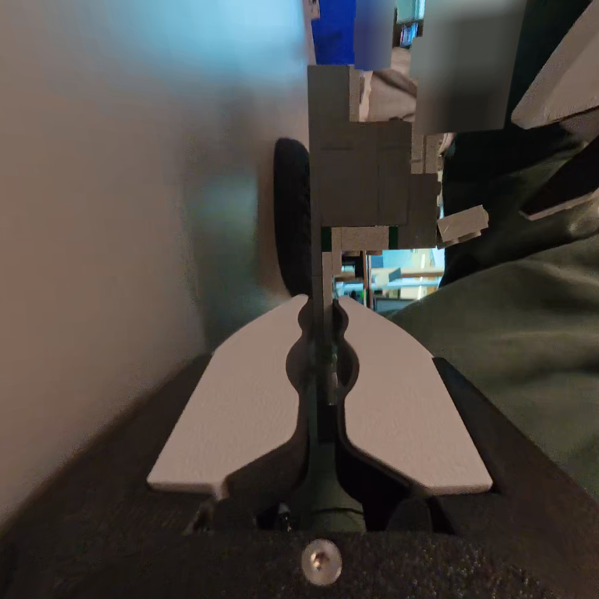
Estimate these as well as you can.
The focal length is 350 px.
<question>If you measured straight from the surface at (x=380, y=286) to the surface at (x=112, y=271) with a ruler, what would you get? [centimetres] Answer in a sentence.</question>
<answer>The 3D distance between the surface at (x=380, y=286) and the surface at (x=112, y=271) comes to 384.9 cm.</answer>
<question>Compute the norm of the vector from the surface at (x=116, y=489) to the surface at (x=196, y=327). [centimetres] Answer in a sentence.</question>
<answer>The surface at (x=196, y=327) lies at a distance from the surface at (x=116, y=489) of about 8.3 cm.</answer>
<question>How far is the surface at (x=380, y=286) from where the picture was taken? [centimetres] Answer in a sentence.</question>
<answer>Relative to the camera, the surface at (x=380, y=286) sits at a depth of 382.0 cm.</answer>
<question>The surface at (x=279, y=39) — depth? [centimetres] Answer in a sentence.</question>
<answer>The distance from the camera to the surface at (x=279, y=39) is 30.5 cm.</answer>
<question>Looking at this photo, what's the depth of the surface at (x=555, y=131)? [centimetres] Answer in a sentence.</question>
<answer>The distance between the lens and the surface at (x=555, y=131) is 30.1 cm.</answer>
<question>Tell me the distance from the camera to the surface at (x=116, y=489). [centimetres] Answer in a sentence.</question>
<answer>From where the picture was taken, the surface at (x=116, y=489) is about 6.2 cm away.</answer>
